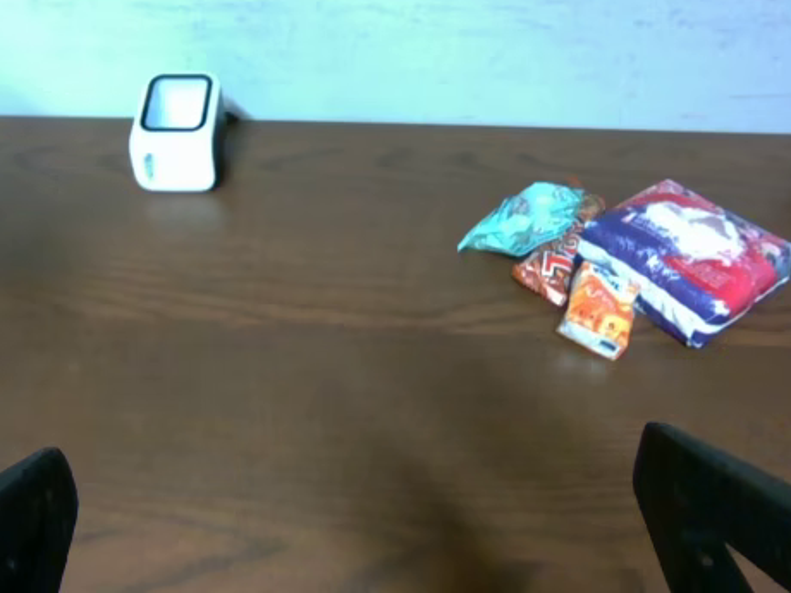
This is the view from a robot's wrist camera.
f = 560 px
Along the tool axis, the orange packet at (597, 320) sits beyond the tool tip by 12.4 inches.
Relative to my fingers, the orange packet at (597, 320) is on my right.
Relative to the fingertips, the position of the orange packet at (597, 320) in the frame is higher.
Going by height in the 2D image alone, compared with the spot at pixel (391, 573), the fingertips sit higher.
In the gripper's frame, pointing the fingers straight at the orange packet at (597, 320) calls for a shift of 7.9 inches to the right and 5.5 inches down.
